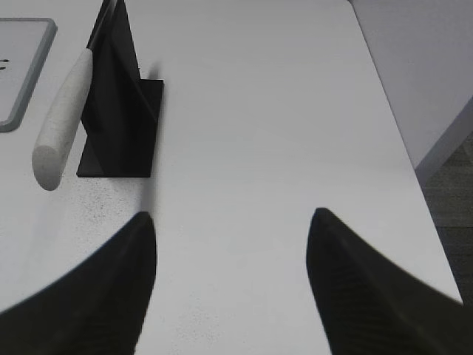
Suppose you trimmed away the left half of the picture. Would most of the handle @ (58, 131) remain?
No.
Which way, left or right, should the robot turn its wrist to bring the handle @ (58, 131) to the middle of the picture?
Left.
